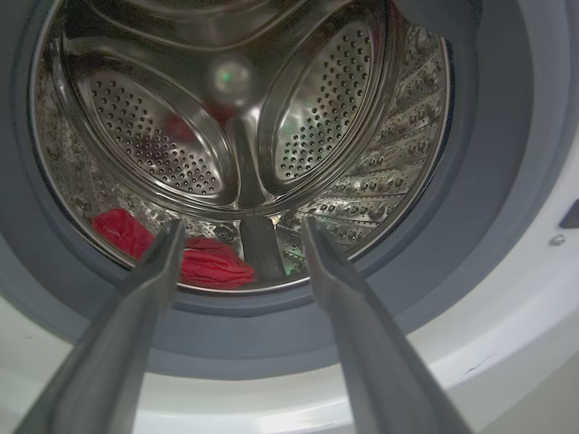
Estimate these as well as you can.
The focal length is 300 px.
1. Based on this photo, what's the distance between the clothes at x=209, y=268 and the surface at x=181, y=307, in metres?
0.072
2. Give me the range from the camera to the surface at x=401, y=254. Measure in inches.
10.6
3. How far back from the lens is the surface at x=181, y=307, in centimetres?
27.9
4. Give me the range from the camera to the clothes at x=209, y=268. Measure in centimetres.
34.4
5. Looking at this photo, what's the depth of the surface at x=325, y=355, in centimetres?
25.4
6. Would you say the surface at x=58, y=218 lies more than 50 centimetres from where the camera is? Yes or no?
no
